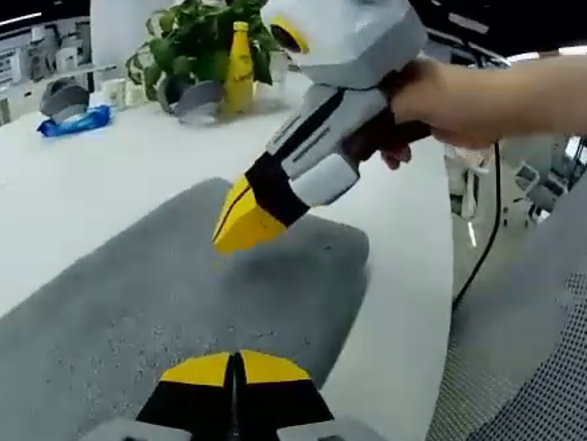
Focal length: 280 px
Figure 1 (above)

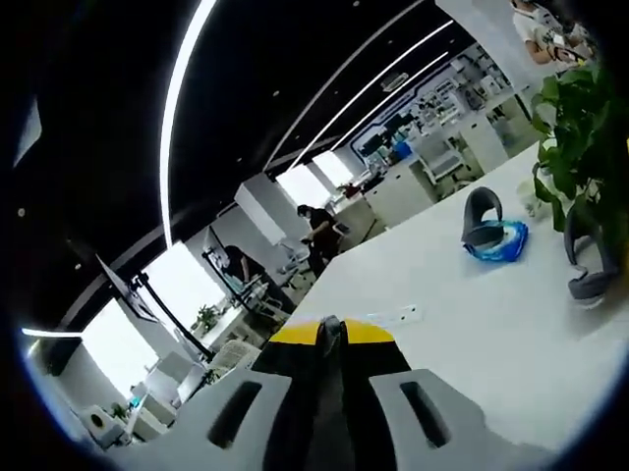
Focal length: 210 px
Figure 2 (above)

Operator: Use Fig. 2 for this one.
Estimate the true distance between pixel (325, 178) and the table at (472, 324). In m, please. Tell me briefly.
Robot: I get 5.003 meters.
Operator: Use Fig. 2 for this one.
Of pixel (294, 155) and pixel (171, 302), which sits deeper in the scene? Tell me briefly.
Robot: Pixel (294, 155) is further away.
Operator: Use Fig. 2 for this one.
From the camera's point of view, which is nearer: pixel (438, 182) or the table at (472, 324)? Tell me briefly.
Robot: The closer one is the table at (472, 324).
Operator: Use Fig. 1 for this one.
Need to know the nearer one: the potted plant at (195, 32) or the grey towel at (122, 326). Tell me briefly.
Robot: The grey towel is nearer the lens.
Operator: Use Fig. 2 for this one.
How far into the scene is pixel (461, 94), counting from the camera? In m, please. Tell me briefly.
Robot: Close to 2.076 meters.
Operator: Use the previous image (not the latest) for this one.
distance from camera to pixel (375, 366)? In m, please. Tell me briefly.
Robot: Estimated at 0.161 meters.
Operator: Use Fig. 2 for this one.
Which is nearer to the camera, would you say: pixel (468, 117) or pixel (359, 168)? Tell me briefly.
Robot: pixel (468, 117)
